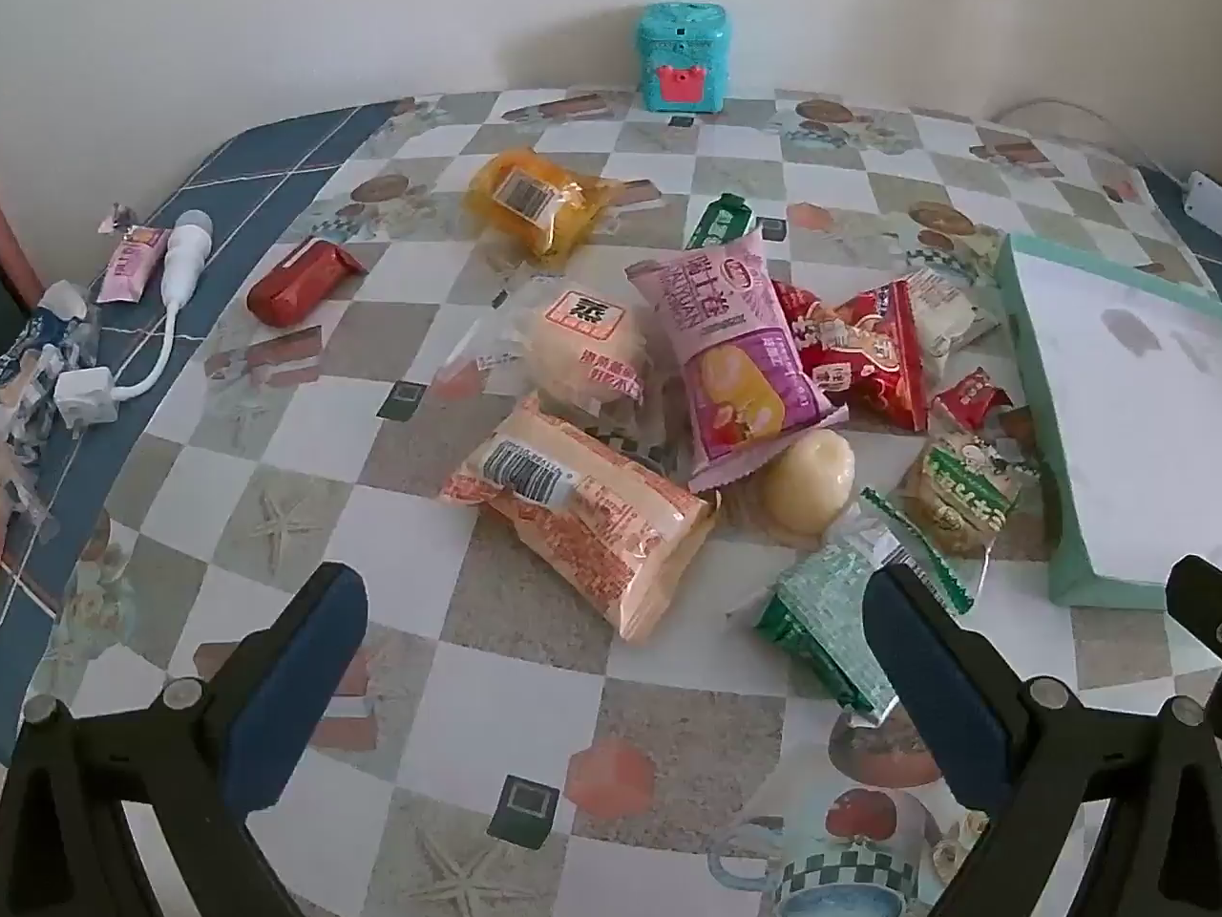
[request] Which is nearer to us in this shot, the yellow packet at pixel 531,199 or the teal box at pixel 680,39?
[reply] Going with the yellow packet.
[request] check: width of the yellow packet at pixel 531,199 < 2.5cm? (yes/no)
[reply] No.
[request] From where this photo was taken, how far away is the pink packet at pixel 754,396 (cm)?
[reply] I'd estimate 21.4cm.
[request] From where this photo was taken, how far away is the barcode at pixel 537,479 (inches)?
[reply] It's 8.3in away.
